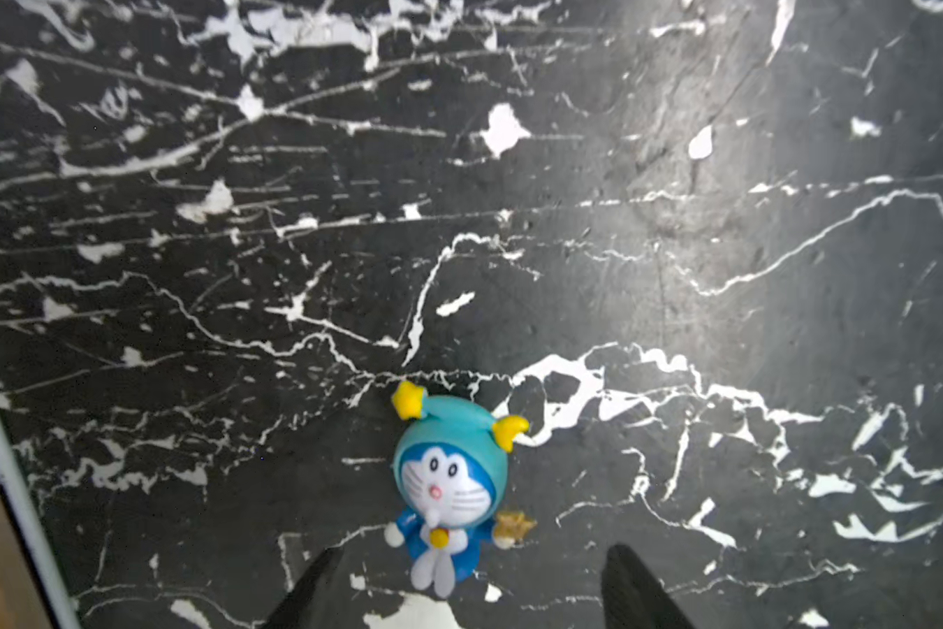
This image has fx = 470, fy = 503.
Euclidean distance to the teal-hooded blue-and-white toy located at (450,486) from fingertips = 2.0 cm
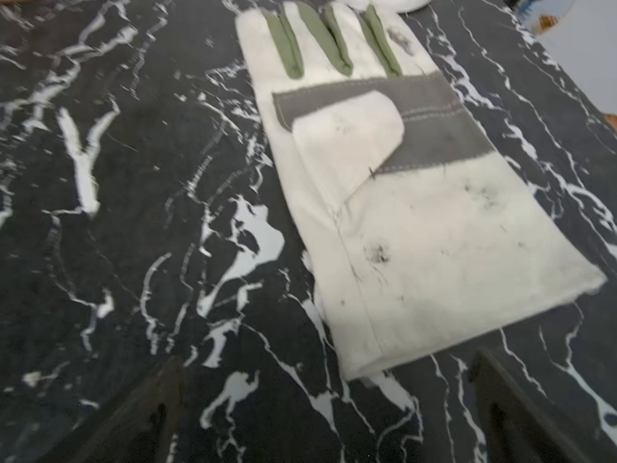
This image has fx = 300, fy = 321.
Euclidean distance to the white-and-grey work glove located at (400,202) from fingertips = 9.4 cm
